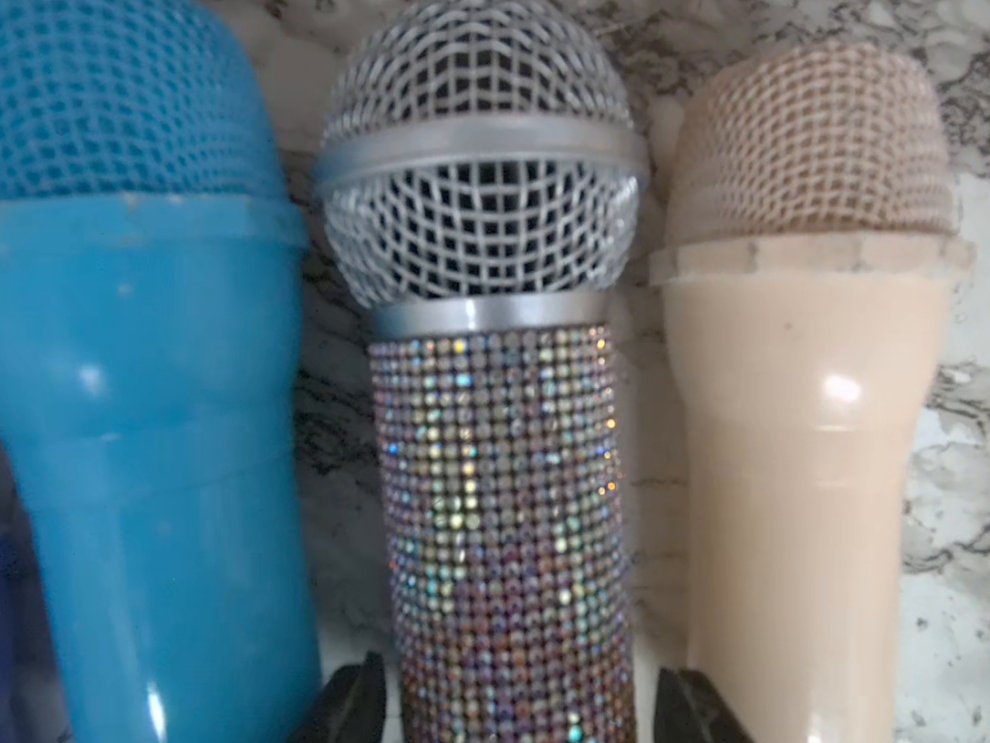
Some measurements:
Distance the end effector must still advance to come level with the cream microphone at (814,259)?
0.020 m.
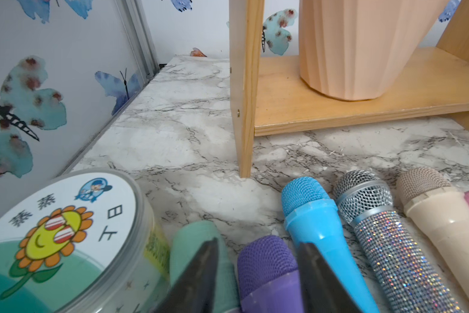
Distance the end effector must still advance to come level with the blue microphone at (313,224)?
0.054 m.
